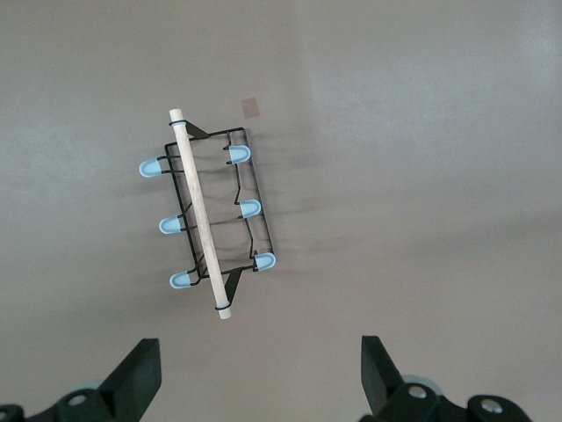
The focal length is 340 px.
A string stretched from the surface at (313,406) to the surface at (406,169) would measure 17.9 in.
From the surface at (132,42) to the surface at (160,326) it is 18.3 in.
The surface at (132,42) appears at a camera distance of 20.7 in.
